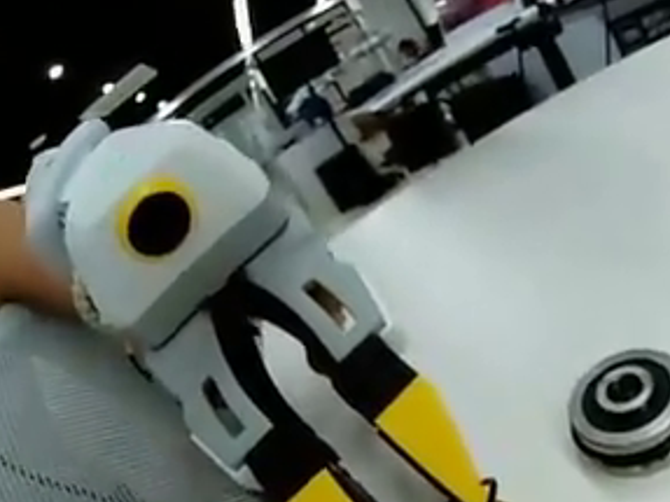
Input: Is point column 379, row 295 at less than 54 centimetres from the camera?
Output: Yes
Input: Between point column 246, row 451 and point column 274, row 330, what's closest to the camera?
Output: Point column 246, row 451
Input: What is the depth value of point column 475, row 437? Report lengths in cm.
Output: Around 18.6 centimetres
